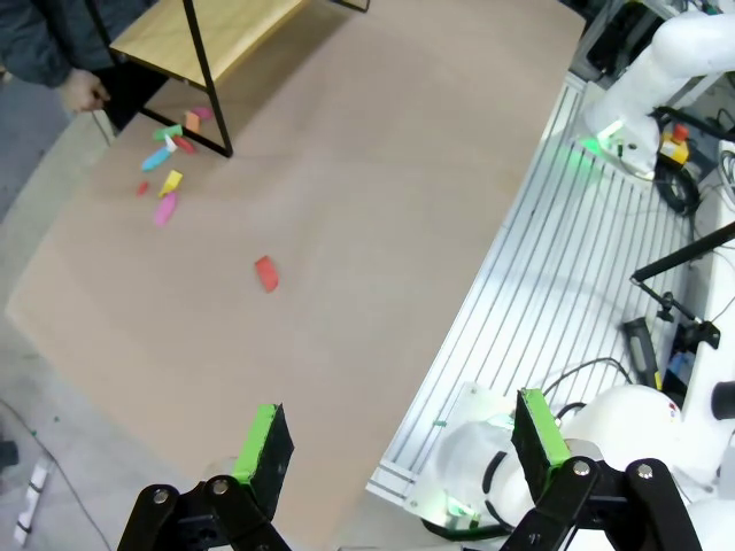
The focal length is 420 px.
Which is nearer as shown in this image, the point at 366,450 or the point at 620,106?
the point at 366,450

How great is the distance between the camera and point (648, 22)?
5.346ft

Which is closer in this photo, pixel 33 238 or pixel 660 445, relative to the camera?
pixel 660 445

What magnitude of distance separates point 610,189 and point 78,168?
188.7cm

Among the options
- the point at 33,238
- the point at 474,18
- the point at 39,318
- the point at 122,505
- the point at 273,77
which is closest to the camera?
the point at 39,318

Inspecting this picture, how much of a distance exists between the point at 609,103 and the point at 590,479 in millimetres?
949

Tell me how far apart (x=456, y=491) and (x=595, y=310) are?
17.44 inches

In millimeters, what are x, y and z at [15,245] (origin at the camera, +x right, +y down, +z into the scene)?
(-1522, -162, 1301)

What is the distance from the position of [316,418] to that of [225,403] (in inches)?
4.62

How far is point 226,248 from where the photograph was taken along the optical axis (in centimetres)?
54.1

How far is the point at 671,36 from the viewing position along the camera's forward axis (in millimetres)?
501

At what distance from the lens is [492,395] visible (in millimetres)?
671

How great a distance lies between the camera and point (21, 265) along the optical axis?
1.287 metres

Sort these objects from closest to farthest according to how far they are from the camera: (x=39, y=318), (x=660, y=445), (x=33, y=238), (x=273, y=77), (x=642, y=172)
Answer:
(x=660, y=445) < (x=39, y=318) < (x=273, y=77) < (x=642, y=172) < (x=33, y=238)

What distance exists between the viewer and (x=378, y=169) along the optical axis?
0.599 m

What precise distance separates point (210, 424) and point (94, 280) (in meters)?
0.265

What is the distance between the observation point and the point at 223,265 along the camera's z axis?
1.756 feet

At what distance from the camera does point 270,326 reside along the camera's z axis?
52.4cm

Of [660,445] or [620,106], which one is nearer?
[660,445]

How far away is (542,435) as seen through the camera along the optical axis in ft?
0.358

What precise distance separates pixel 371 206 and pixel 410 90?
0.759 feet

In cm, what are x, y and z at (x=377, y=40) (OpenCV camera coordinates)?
(0.8, -43.8, 66.7)

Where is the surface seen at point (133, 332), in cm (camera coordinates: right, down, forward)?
(-32.2, 6.6, 49.6)
